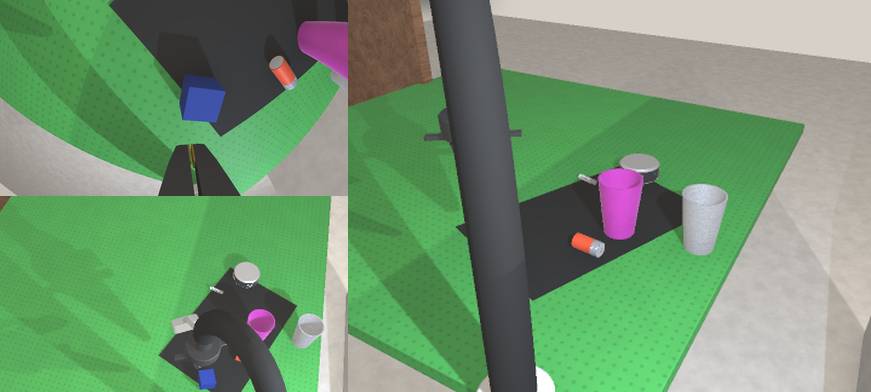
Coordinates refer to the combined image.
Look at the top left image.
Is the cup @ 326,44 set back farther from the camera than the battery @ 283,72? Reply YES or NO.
NO
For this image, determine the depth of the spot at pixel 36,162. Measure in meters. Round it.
About 1.22 m
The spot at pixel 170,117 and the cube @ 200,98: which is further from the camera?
The spot at pixel 170,117
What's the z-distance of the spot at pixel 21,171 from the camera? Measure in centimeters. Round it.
About 135 cm
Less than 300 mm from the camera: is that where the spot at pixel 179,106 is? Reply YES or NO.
YES
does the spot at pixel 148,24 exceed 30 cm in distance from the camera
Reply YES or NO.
NO
